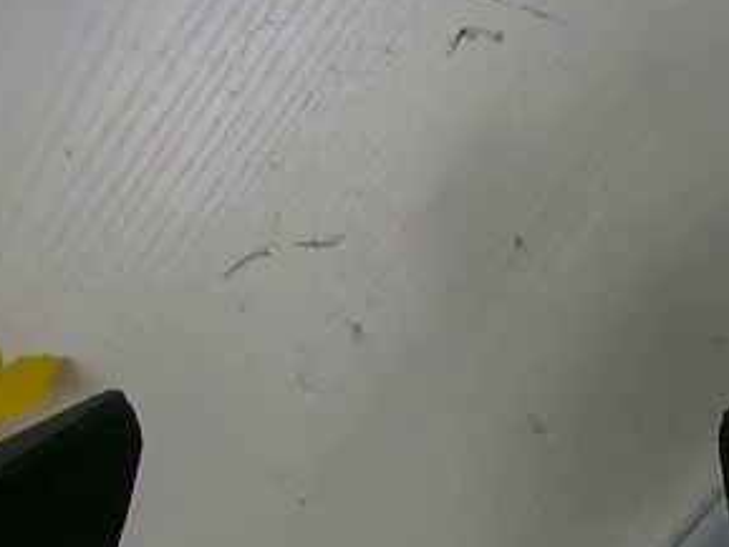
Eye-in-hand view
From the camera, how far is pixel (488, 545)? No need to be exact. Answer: 27cm
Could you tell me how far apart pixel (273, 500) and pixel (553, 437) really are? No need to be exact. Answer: 8cm
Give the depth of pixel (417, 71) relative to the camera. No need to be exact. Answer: 26cm
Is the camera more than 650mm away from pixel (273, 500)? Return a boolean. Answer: false
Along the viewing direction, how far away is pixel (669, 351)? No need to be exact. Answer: 25cm
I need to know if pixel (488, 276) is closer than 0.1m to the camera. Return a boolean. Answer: false
